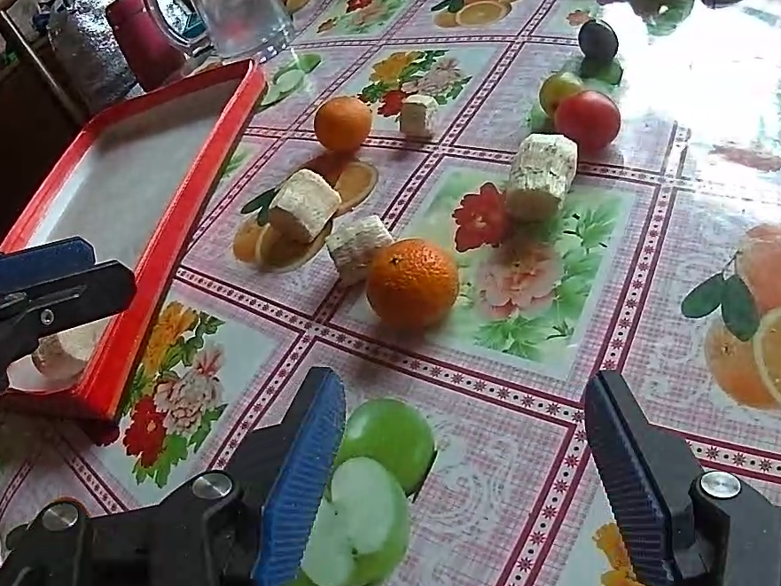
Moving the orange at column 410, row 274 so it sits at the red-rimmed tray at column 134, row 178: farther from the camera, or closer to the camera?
farther
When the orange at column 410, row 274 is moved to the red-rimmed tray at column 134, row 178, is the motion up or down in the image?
up
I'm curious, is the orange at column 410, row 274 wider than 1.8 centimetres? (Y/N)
Y
